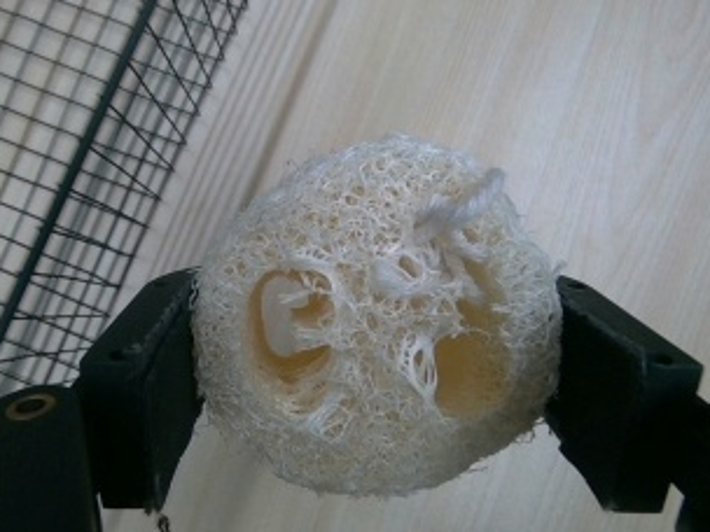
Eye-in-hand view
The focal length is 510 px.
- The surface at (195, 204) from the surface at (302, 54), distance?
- 8.0 cm
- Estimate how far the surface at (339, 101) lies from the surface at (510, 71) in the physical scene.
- 7.6 cm
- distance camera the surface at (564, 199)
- 22.4 cm
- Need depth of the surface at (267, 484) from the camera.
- 20.4 cm
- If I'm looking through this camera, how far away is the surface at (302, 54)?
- 22.0 cm
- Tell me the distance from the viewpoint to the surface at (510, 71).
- 22.7 cm
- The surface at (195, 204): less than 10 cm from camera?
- No
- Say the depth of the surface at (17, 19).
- 21.1 cm
